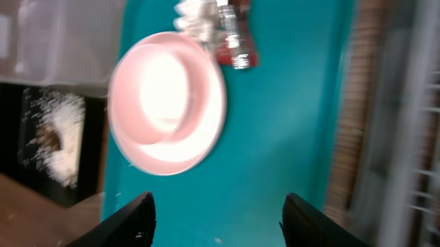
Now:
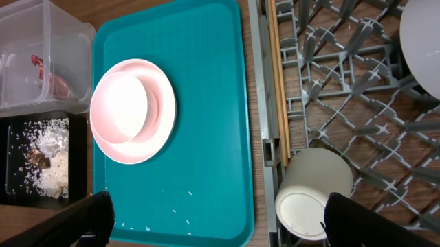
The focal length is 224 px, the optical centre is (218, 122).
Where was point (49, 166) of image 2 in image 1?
[59, 149]
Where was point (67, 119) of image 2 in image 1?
[83, 100]
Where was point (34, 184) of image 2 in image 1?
[44, 163]
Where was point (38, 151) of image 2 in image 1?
[51, 128]
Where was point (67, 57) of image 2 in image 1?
[86, 24]
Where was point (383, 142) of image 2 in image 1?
out of view
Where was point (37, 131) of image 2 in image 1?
[51, 103]
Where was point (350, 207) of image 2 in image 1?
on the gripper
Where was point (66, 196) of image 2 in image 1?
[74, 187]
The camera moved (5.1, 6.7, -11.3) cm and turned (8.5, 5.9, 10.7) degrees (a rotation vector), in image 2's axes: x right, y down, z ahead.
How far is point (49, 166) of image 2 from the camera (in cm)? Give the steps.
Match in image 1: (59, 149)
Lens distortion: small
With the camera's turn undone = (59, 149) rotated by (-8.5, -5.9, -10.7) degrees = (26, 223)
Shift in y = 223 - 166 = 57 px
Pixels from centre = 223 - 122 = 101 px
Depth = (focal length * move down - pixels from centre * move ahead) / shift = (224 * 6.7 - 101 * (-11.3)) / 57 = (1500.8 - (-1141.3)) / 57 = 2642.1 / 57 = 46.4 cm
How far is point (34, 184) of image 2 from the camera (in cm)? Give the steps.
Match in image 1: (44, 163)
Lens distortion: small
With the camera's turn undone = (44, 163) rotated by (-8.5, -5.9, -10.7) degrees = (9, 244)
Shift in y = 244 - 184 = 60 px
Pixels from centre = 244 - 122 = 122 px
Depth = (focal length * move down - pixels from centre * move ahead) / shift = (224 * 6.7 - 122 * (-11.3)) / 60 = (1500.8 - (-1378.6)) / 60 = 2879.4 / 60 = 48.0 cm
